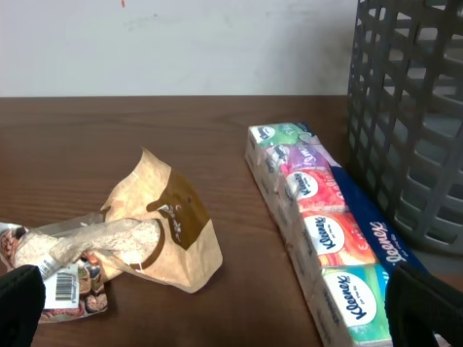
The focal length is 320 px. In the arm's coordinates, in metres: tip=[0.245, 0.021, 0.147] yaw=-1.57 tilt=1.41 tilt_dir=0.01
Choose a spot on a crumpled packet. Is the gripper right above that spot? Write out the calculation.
Crumpled packet: pixel (147, 235)
Going straight down, the gripper lands: below the image
Error right in the image ≈ -0.044 m
Error up in the image ≈ 0.134 m
Image right, in the arm's axes = (cos(yaw), sin(yaw)) = (cos(-1.57), sin(-1.57)) = (0.001, -1.000)
Image up, in the arm's axes = (-sin(yaw), cos(yaw)) = (1.000, 0.001)
Move = error right · image right + error up · image up = -0.044 · (0.001, -1.000) + 0.134 · (1.000, 0.001) = (0.134, 0.044) m
Goal = tip + move = (0.245, 0.021) + (0.134, 0.044) = (0.379, 0.065) m
Length of the move = √(0.134² + 0.044²) = 0.141 m
Lined up (within 0.02 m)? 0.141 ≥ 0.02, so no
